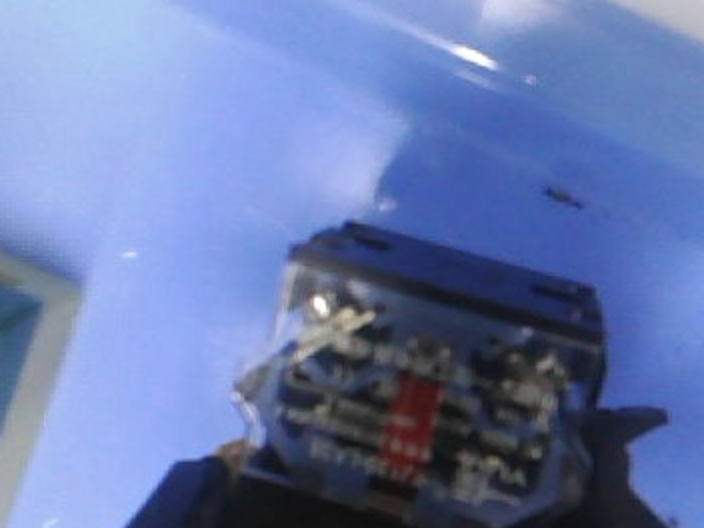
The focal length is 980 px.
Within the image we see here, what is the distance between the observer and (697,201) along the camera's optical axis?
0.478 ft

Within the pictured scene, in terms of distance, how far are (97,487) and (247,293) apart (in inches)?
1.89

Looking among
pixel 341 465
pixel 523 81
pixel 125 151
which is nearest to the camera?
pixel 341 465

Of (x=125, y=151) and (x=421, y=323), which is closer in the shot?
(x=421, y=323)

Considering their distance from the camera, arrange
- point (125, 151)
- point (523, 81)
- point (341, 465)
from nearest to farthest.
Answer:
point (341, 465), point (523, 81), point (125, 151)

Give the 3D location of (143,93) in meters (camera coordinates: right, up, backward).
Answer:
(-0.034, 0.027, -0.161)

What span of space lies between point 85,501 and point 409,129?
9.1 centimetres

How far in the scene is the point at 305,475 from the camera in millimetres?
107

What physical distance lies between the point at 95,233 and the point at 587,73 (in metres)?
0.09

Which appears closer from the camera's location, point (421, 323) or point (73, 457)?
point (421, 323)

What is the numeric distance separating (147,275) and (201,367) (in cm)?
1.8

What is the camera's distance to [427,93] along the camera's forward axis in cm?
15.0

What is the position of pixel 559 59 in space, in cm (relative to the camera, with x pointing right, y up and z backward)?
(2.9, 2.9, -13.9)

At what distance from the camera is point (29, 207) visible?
0.17 m

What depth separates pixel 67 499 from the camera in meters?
0.18

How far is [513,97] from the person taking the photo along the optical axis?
0.14m

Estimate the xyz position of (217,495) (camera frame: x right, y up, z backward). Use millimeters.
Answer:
(-15, -26, -110)

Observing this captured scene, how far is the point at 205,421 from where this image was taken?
17.3 cm

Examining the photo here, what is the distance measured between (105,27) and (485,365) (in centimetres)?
9.0

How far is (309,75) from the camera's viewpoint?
0.15 m

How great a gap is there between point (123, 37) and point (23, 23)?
17mm

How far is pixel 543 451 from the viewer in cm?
10.3

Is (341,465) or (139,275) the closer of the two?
(341,465)
